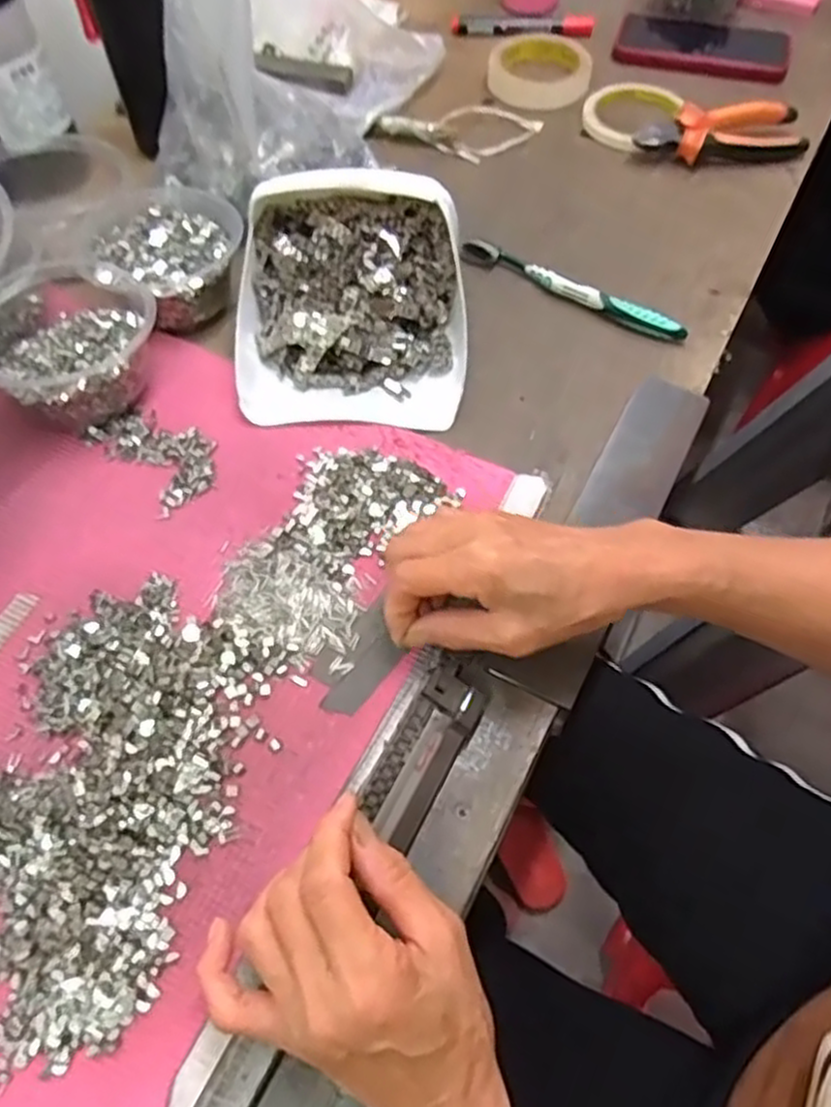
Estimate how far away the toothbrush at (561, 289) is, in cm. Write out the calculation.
Opposite edges: (461, 246), (686, 338)
Actual size parallel to the image plane ≈ 18.3 cm
Size in the image = √((686 − 461)² + (338 − 246)²) = 243 px
Focal length ≈ 750 px
Depth = focal length × actual size / size in the image = 750 × 18.3 / 243 = 56.5 cm
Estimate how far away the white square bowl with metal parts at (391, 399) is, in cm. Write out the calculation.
Opposite edges: (350, 168), (350, 421)
Actual size parallel to the image plane ≈ 17.1 cm
Size in the image = 421 − 168 = 253 px
Depth = focal length × actual size / size in the image = 750 × 17.1 / 253 = 50.7 cm
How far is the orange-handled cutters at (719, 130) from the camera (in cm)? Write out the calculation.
Opposite edges: (636, 148), (807, 139)
Actual size parallel to the image plane ≈ 14.8 cm
Size in the image = √((807 − 636)² + (148 − 139)²) = 171 px
Depth = focal length × actual size / size in the image = 750 × 14.8 / 171 = 64.9 cm
